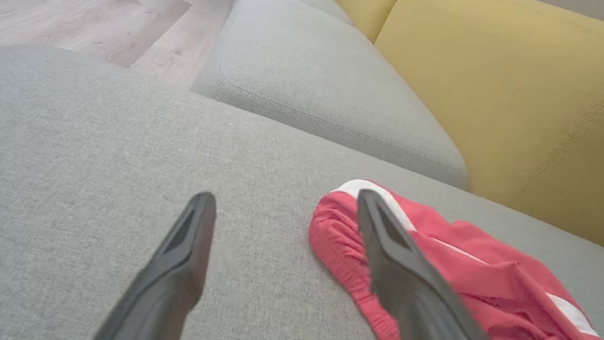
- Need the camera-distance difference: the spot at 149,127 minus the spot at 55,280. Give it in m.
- 0.143 meters
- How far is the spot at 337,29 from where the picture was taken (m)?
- 1.240 meters
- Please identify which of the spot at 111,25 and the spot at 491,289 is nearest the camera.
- The spot at 491,289
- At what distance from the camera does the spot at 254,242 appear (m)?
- 0.255 meters
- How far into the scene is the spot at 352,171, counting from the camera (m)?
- 0.411 meters
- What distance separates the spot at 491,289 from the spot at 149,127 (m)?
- 0.297 meters
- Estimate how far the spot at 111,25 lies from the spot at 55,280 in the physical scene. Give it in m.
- 1.542 meters
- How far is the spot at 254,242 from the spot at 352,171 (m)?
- 0.186 meters
